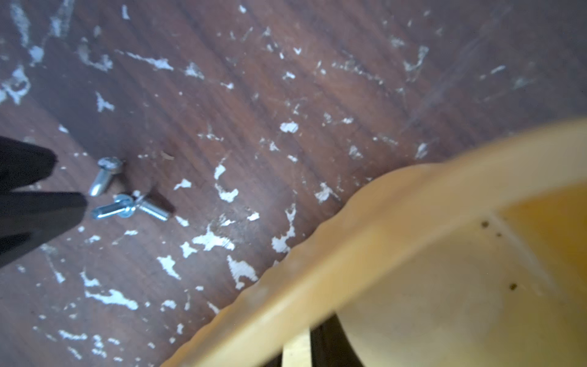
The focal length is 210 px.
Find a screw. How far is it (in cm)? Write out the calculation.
Pixel: (111, 164)
Endpoints: (101, 193), (112, 157)
Size in the image = sqrt((112 - 101)^2 + (193 - 157)^2) = 38 px
Real size ≈ 2.0 cm
Distance from the camera = focal length * real size / size in the image = 210 * 2.0 / 38 = 11.1 cm
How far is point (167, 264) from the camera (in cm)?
10.9
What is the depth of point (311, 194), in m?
0.093
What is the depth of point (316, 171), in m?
0.092
